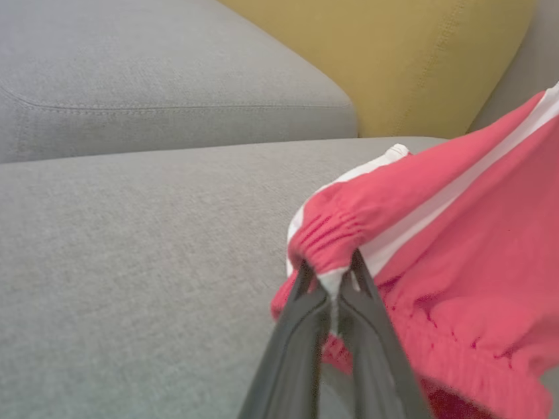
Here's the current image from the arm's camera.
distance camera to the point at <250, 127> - 20.2 inches
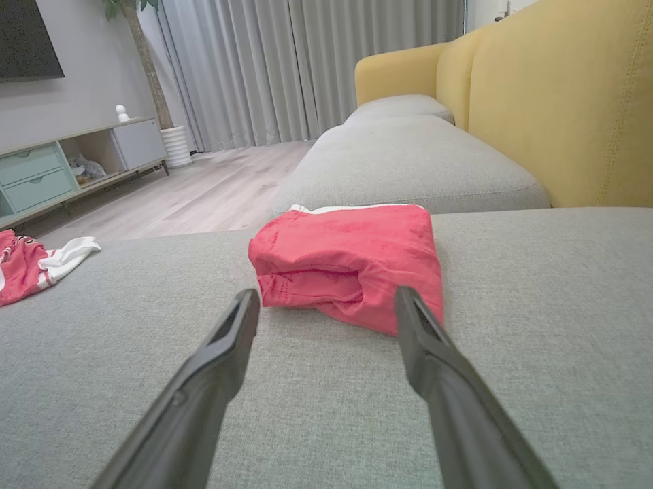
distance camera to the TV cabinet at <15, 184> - 71.9 inches
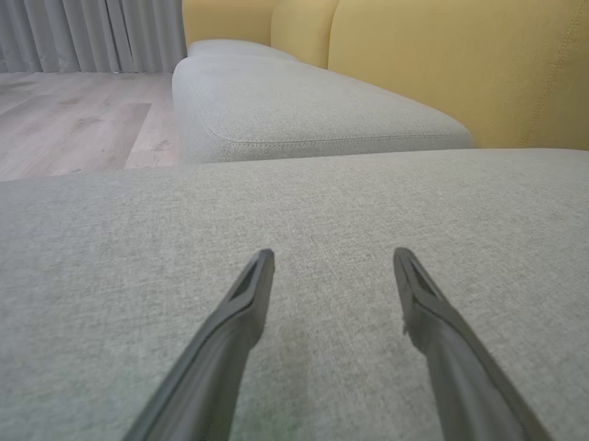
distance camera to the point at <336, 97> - 24.0 inches
